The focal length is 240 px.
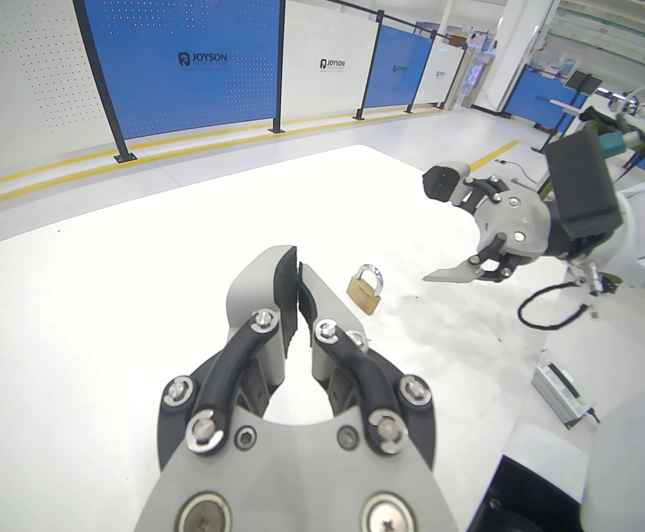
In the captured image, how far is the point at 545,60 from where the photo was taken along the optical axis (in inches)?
150.61

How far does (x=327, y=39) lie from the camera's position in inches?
90.92

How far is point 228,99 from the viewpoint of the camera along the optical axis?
2.031m

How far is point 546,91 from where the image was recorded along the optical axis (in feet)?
13.197

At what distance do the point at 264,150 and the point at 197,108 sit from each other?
61.9 cm

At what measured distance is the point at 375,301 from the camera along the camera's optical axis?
28.7cm

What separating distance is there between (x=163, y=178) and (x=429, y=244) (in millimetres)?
1783

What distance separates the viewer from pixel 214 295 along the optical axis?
0.295 m

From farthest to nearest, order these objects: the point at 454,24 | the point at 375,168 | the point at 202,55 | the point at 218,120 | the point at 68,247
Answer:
1. the point at 454,24
2. the point at 218,120
3. the point at 202,55
4. the point at 375,168
5. the point at 68,247

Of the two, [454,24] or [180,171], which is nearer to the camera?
[180,171]

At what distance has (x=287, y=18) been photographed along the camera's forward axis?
194.3 centimetres

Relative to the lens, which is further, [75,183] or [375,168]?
[75,183]

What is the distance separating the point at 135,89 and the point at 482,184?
2205mm

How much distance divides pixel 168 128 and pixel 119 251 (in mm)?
2043

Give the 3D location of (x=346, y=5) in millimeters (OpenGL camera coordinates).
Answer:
(421, 2615, -2212)

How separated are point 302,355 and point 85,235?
0.366 m

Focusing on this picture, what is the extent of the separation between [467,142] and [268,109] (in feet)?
8.903

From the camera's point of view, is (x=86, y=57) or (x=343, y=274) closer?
(x=343, y=274)

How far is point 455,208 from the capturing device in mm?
528

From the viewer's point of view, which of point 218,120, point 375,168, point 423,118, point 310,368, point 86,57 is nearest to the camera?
point 310,368

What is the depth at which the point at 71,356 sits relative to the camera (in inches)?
8.77

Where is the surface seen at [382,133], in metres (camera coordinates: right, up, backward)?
(0.954, 1.668, -2.917)

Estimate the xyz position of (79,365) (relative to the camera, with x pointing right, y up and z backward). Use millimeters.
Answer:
(-218, -94, -219)
